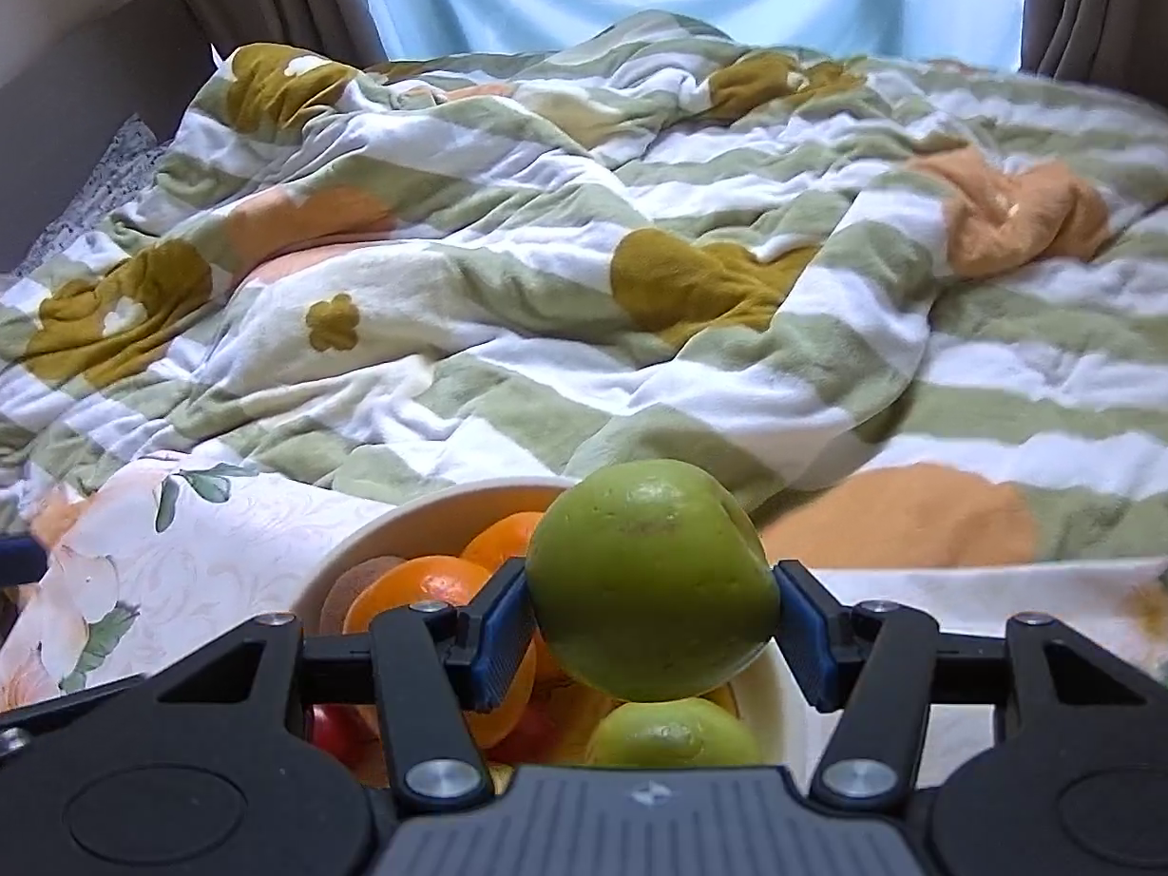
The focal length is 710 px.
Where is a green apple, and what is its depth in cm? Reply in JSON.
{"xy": [651, 586], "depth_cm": 11.3}
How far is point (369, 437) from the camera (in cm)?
60.2
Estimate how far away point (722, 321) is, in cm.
56.1
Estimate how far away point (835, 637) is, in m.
0.10
